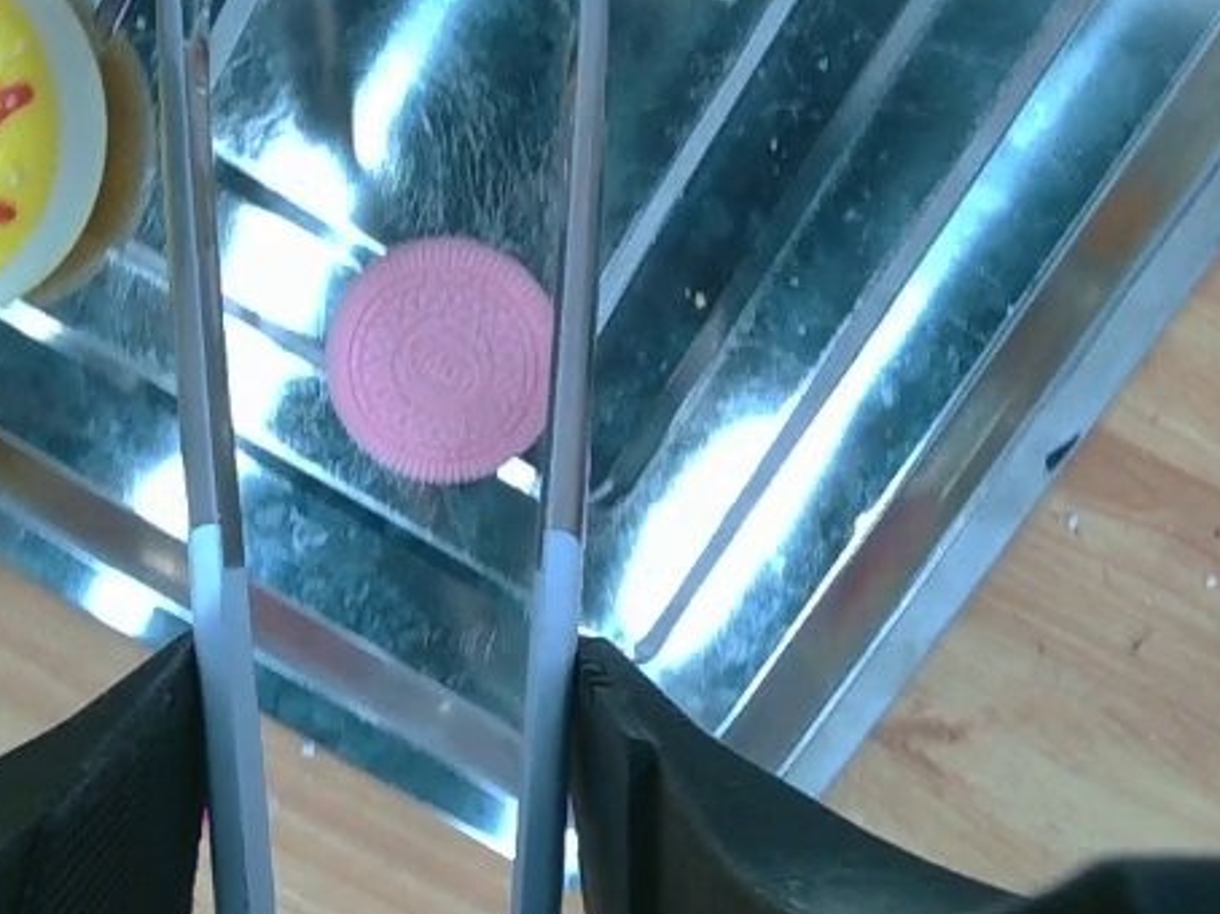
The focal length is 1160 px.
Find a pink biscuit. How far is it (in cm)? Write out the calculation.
Pixel: (439, 358)
Edges: (438, 237), (438, 485)
Apparent size = 485 - 237 = 248 px
True size ≈ 4.6 cm
Depth = focal length × true size / apparent size = 1160 × 4.6 / 248 = 21.5 cm
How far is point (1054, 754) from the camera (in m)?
0.231
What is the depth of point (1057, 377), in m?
0.207
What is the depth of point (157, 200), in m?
0.223
